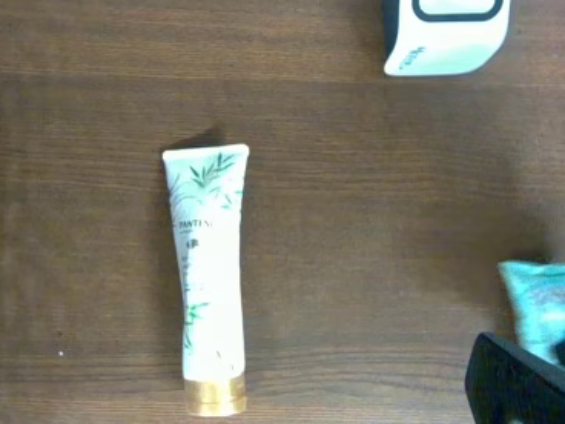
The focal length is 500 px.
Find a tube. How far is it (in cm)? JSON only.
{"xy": [204, 171], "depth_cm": 41.2}
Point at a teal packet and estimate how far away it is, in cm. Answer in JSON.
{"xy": [542, 286], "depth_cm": 39.5}
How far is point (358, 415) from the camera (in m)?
0.419
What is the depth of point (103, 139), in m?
0.443
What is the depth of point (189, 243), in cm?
39.3
